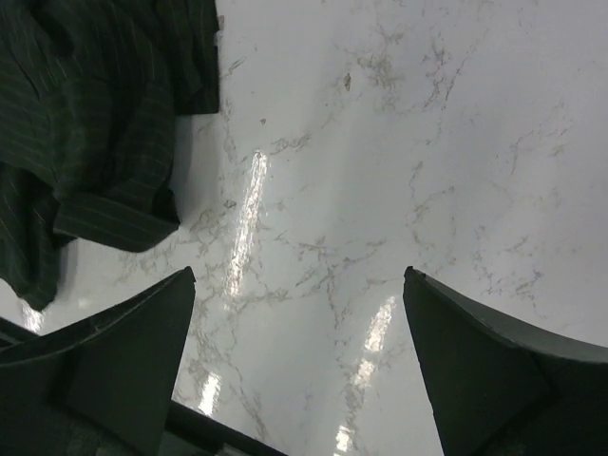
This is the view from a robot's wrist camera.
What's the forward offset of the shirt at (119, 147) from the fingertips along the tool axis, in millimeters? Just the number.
180
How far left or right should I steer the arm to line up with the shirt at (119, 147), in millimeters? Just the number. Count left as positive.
155
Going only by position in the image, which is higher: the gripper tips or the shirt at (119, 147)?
the shirt at (119, 147)
